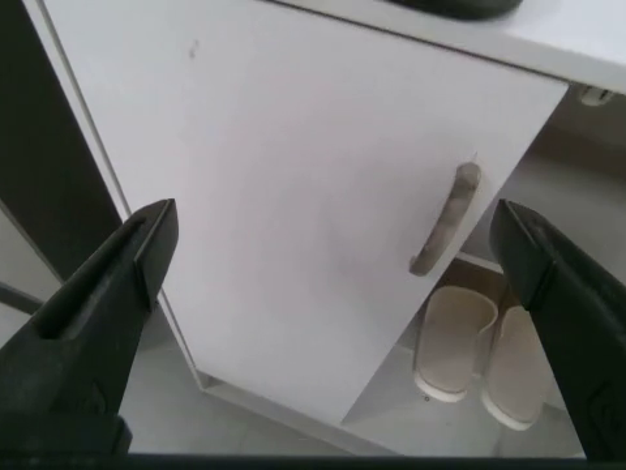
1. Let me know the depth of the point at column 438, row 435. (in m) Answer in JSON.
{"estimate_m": 0.681}
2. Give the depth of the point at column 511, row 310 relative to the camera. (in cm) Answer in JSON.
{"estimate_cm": 57.8}
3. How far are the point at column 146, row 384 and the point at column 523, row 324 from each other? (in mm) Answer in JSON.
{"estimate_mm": 693}
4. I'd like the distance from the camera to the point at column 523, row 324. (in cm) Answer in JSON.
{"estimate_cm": 57.2}
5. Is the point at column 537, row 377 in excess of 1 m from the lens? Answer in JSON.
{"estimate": false}
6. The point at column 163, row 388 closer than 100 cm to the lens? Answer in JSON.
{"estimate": true}
